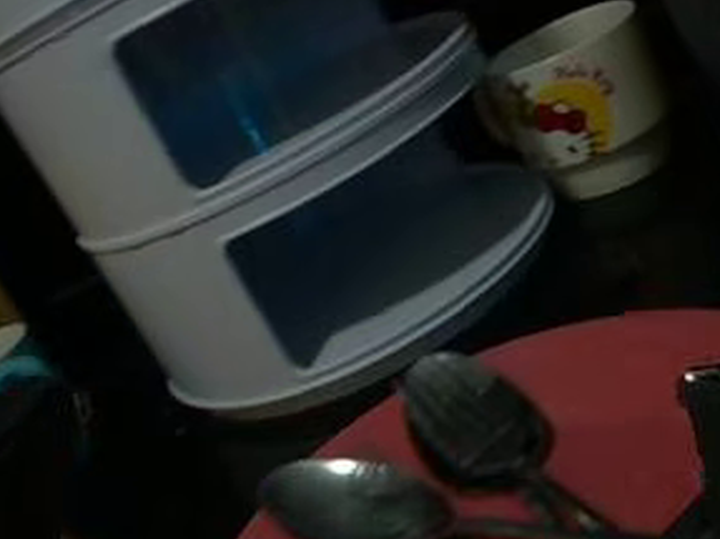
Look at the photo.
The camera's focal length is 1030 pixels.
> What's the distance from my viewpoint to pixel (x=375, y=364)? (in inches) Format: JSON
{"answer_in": 18.7}
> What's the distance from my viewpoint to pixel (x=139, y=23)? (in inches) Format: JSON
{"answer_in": 16.6}
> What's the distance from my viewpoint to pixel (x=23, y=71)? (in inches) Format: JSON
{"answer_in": 17.6}
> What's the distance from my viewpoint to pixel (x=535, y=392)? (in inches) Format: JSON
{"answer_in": 14.2}
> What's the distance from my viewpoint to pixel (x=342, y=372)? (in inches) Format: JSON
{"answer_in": 18.8}
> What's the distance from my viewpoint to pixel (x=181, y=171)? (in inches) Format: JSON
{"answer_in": 17.6}
